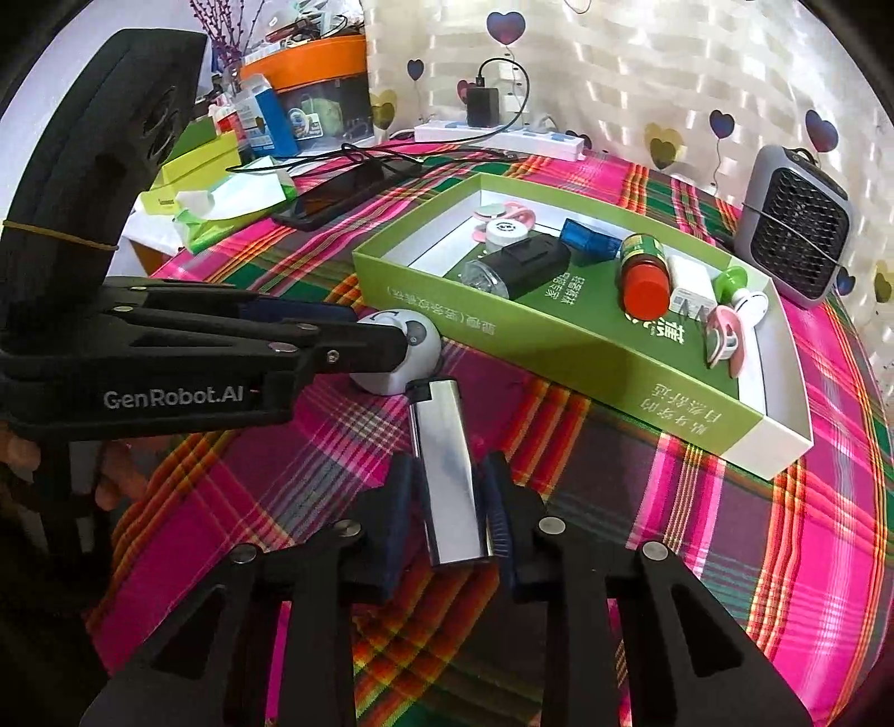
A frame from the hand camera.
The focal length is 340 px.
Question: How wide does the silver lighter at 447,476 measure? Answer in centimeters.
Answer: around 1.7 centimeters

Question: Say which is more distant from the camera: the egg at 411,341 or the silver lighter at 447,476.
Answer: the egg

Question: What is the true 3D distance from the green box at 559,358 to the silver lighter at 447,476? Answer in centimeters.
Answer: around 6.6 centimeters

